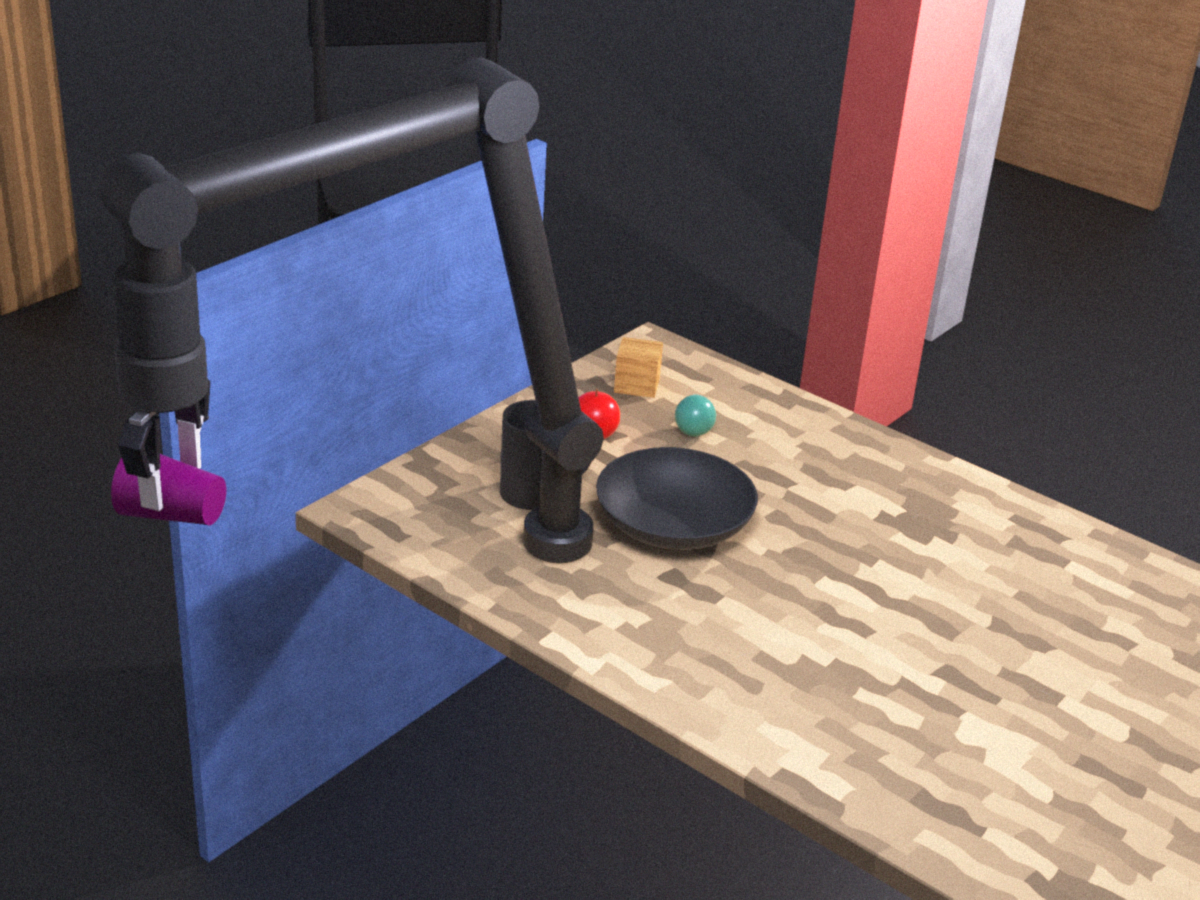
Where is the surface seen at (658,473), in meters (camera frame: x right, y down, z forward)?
(0.074, 0.030, 2.148)

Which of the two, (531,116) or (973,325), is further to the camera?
(973,325)

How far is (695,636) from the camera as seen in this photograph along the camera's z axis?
6.271ft

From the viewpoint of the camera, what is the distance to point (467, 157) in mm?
3733

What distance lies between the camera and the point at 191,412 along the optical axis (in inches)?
65.52

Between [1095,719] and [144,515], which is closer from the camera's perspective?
[144,515]

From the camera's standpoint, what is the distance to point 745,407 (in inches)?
92.13

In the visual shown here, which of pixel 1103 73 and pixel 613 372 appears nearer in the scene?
pixel 613 372

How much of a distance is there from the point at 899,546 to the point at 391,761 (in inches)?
42.15

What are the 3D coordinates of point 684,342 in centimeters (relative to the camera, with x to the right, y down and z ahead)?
(12.3, -15.7, 248.5)

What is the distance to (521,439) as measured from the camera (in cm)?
204.8

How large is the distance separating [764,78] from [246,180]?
4.254 metres

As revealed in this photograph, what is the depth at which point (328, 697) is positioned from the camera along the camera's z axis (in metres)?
2.654

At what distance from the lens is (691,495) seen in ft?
7.010

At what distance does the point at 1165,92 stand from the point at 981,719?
3347mm

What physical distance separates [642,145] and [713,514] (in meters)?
3.093

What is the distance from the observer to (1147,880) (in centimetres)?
163.9
